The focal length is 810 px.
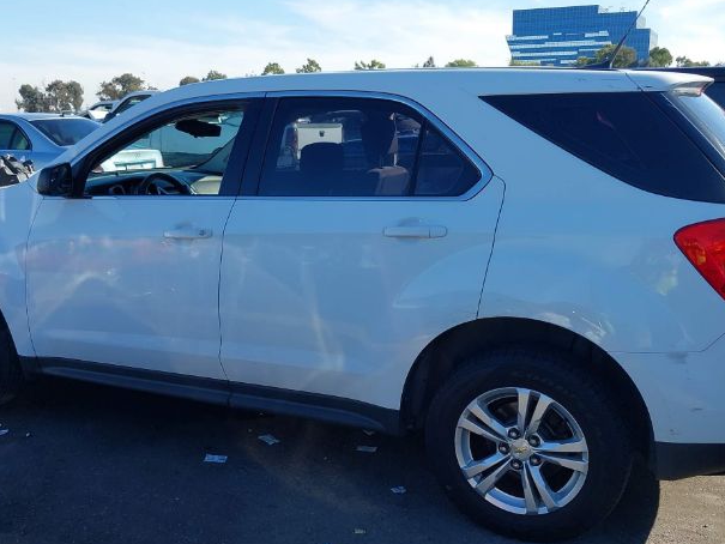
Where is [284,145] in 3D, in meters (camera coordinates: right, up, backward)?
(-0.37, 0.60, -3.90)

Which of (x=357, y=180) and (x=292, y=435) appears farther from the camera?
(x=292, y=435)

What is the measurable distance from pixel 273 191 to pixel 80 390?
2.37 meters

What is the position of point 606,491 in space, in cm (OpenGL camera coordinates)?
(98, -88, -324)

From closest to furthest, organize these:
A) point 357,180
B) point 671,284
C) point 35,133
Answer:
point 671,284, point 357,180, point 35,133

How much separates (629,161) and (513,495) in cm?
150

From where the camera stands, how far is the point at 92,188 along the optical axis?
181 inches

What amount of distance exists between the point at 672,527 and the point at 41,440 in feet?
10.9

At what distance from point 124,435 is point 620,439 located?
2.77 m

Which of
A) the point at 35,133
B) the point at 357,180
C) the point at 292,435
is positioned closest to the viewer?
the point at 357,180

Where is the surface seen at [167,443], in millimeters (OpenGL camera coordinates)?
(-1086, -956, -4469)

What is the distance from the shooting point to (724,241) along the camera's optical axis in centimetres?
298

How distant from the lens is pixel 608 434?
3.20 metres

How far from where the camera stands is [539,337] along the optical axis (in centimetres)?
336

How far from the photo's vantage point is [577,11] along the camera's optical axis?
2020 cm

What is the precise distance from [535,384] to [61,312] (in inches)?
101

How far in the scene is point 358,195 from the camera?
3.65 meters

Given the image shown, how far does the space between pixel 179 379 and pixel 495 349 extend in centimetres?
166

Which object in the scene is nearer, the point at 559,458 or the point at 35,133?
the point at 559,458

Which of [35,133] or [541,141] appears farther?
[35,133]

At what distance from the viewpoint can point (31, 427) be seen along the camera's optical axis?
4.67 meters

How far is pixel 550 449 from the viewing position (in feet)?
10.9

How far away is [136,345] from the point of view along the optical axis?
13.7ft
